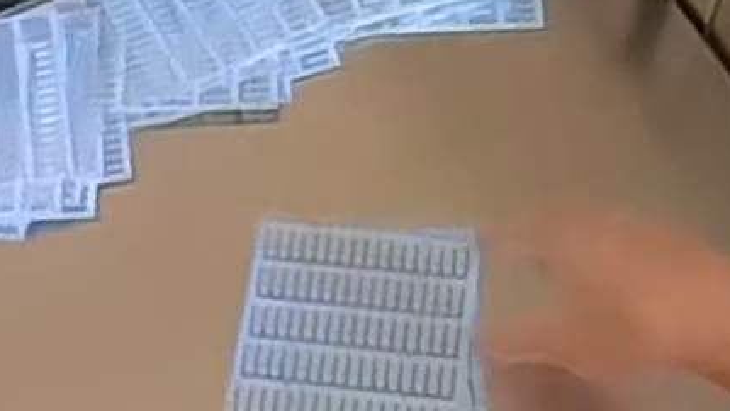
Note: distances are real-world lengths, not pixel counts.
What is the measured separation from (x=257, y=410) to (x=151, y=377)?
444mm

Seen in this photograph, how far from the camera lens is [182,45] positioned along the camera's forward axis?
678mm

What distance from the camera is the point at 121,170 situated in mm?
649

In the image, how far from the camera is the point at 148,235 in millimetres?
1015

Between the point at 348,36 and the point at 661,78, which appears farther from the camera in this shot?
the point at 661,78

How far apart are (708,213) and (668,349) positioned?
0.343m

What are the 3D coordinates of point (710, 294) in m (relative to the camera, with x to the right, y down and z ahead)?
(0.121, 0.031, 0.430)

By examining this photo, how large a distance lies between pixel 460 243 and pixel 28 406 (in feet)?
1.622

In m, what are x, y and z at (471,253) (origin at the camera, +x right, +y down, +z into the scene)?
(0.051, 0.024, 0.590)

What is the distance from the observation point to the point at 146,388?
3.252 ft

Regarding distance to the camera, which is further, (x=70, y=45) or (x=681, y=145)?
(x=681, y=145)

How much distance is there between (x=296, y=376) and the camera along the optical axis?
0.576 m

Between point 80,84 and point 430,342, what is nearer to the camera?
point 430,342

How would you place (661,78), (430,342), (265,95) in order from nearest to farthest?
(430,342) < (265,95) < (661,78)

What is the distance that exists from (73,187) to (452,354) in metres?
0.220

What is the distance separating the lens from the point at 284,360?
580 millimetres

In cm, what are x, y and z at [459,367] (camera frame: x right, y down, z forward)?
(4.4, 7.6, 57.1)

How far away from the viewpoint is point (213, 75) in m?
0.668

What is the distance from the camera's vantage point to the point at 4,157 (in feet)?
2.118

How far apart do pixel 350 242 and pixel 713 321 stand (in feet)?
0.732

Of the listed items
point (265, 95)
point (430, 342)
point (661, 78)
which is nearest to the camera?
point (430, 342)

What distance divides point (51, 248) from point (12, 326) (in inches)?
2.72

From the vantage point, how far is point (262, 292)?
597mm
